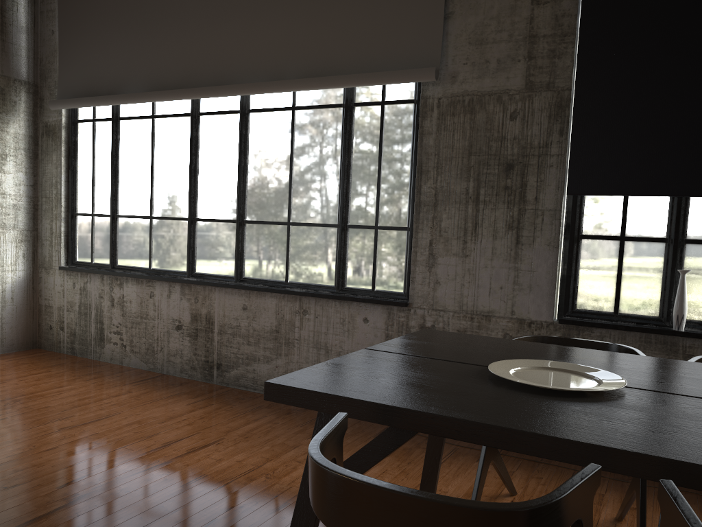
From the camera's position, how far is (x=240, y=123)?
5730mm

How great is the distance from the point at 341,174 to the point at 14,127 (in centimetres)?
400

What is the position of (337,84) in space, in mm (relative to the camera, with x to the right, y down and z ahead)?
(-110, -1633, 4988)

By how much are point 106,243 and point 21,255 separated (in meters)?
1.08

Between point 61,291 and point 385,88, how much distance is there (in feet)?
14.4

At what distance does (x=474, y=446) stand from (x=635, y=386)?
2.32m

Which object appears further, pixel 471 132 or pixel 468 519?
pixel 471 132

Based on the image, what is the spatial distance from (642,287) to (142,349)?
4.78 metres

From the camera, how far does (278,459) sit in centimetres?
410

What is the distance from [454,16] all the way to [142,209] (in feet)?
12.2

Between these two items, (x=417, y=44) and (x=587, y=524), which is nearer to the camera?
(x=587, y=524)

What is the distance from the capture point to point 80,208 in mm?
6865

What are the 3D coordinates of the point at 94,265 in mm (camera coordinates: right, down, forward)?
(-2860, -200, 6786)

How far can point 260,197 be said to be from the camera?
571cm

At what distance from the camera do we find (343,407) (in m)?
2.04

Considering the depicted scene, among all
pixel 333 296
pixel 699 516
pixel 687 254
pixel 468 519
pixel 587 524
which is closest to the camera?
pixel 468 519

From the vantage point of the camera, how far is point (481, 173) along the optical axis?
4626mm

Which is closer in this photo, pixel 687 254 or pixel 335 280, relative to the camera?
pixel 687 254

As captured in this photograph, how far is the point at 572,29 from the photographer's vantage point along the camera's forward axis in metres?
4.27

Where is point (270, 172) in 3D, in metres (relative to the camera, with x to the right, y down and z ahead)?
(-0.75, -1.03, 5.64)

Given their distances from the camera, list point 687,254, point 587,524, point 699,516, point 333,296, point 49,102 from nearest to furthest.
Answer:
1. point 587,524
2. point 699,516
3. point 687,254
4. point 333,296
5. point 49,102

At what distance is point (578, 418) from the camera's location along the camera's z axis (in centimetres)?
191

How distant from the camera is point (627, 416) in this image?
197 cm
